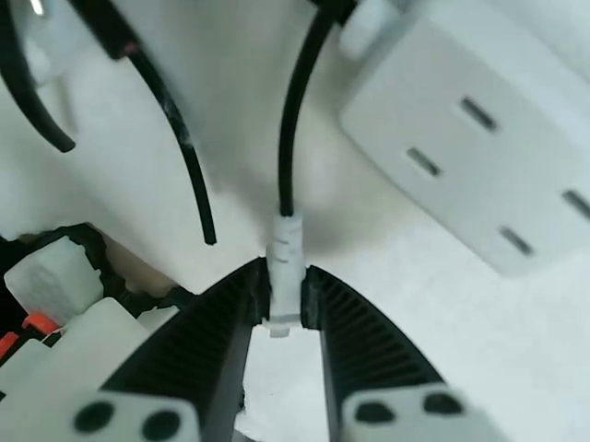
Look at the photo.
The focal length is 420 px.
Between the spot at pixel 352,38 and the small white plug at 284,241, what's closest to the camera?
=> The spot at pixel 352,38.
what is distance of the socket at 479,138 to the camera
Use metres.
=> Approx. 0.069 metres.
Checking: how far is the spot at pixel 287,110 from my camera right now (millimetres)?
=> Approx. 95 millimetres.
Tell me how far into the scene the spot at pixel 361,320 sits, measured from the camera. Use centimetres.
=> Approx. 10.3 centimetres.
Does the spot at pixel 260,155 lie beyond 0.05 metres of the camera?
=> Yes.
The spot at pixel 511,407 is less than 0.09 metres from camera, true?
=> No.
